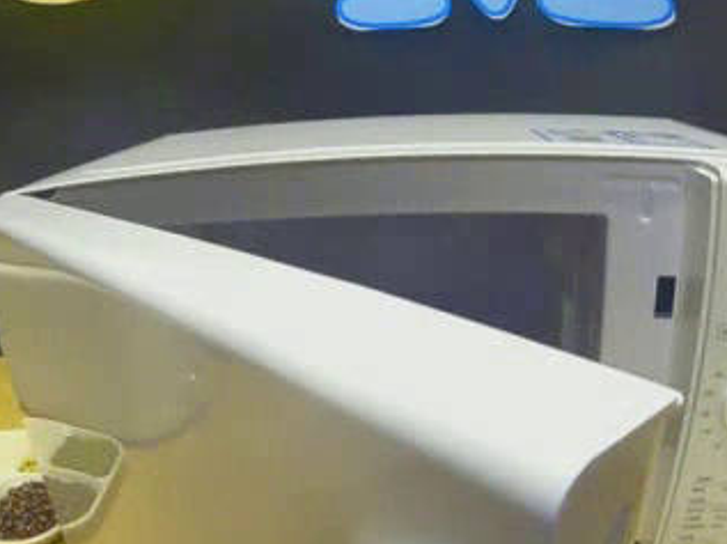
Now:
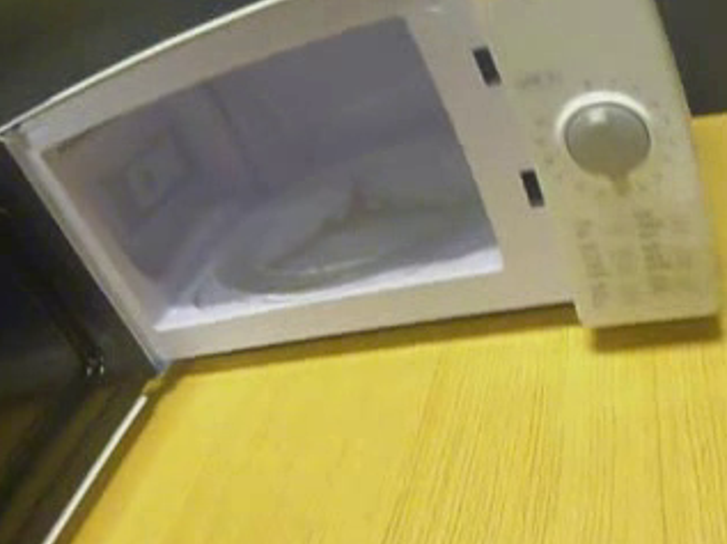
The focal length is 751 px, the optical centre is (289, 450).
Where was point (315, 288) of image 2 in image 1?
hidden
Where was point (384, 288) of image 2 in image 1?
hidden
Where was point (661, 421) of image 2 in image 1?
out of view
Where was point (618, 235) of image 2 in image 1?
out of view
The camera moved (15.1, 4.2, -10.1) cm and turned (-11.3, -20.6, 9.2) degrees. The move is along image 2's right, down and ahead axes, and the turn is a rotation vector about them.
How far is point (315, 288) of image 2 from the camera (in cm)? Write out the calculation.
Same point in image 1: hidden, so can't triangulate
Depth: about 48.7 cm
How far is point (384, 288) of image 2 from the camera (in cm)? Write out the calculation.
Same point in image 1: hidden, so can't triangulate
Depth: about 44.4 cm
